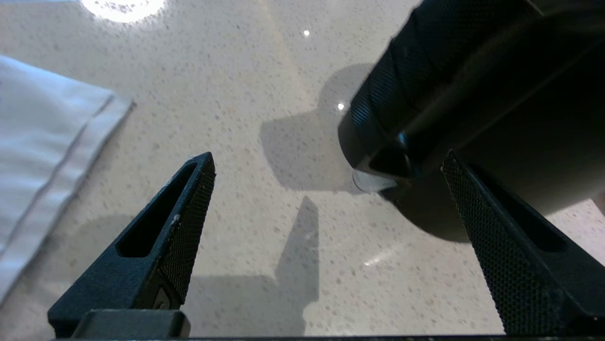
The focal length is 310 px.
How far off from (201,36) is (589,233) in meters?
0.389

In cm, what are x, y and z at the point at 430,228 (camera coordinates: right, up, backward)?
(9.8, -4.3, -23.2)

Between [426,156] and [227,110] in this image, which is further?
[227,110]

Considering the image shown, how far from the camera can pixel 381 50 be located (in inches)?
12.47

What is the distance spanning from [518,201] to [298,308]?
15.3 cm

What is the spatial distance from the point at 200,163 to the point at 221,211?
0.113 m

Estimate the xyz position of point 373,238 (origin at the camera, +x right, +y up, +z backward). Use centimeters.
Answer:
(5.3, -4.9, -22.9)

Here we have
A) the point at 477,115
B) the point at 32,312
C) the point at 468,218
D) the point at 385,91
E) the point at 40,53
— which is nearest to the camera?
the point at 468,218

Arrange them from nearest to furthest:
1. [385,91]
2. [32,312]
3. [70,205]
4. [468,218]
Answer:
[468,218] < [385,91] < [32,312] < [70,205]

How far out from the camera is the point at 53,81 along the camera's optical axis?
22.7 centimetres

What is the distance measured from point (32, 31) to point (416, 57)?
307mm

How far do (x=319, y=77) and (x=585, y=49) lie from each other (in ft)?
0.661

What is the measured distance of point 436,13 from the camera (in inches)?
4.08

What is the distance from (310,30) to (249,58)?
0.077m

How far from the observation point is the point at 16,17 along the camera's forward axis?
9.93 inches

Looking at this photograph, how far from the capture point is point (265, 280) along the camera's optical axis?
20.4 centimetres

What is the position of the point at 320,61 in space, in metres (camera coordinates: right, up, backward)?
(0.018, 0.108, -0.294)

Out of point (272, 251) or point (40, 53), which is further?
point (40, 53)

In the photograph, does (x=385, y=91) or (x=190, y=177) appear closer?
(x=190, y=177)

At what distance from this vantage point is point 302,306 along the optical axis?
20.2cm

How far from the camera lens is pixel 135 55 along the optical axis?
25.8 cm

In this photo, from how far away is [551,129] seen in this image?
0.134m

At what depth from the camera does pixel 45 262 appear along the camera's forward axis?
0.187 m
